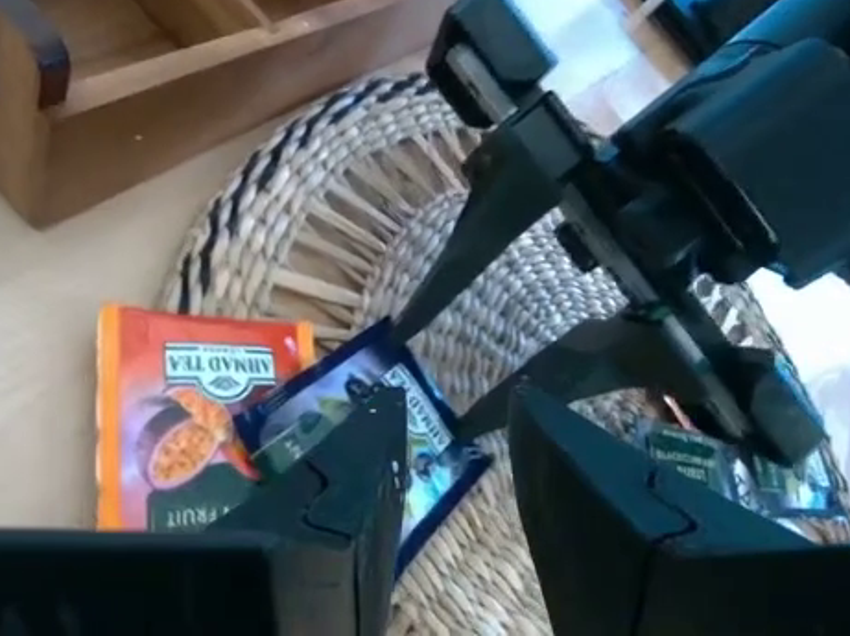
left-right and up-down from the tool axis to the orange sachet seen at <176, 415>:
Left 6.7 centimetres, down 2.7 centimetres
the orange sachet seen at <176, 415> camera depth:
16.2 centimetres
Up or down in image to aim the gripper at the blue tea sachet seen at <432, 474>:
Down
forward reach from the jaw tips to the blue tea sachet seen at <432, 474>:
7.3 centimetres
